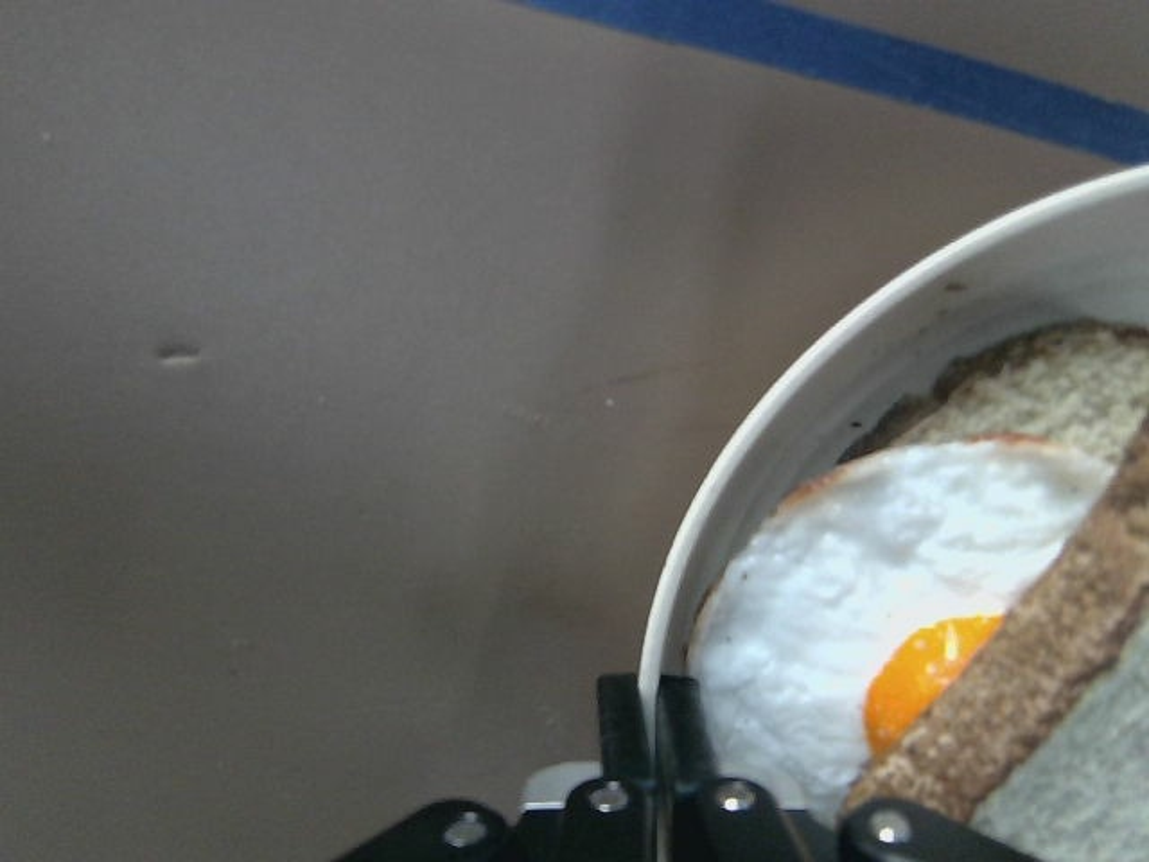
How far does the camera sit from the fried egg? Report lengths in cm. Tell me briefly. It's 14.3 centimetres away.
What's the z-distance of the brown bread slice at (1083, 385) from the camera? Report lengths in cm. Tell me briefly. The brown bread slice at (1083, 385) sits about 14.5 centimetres away.
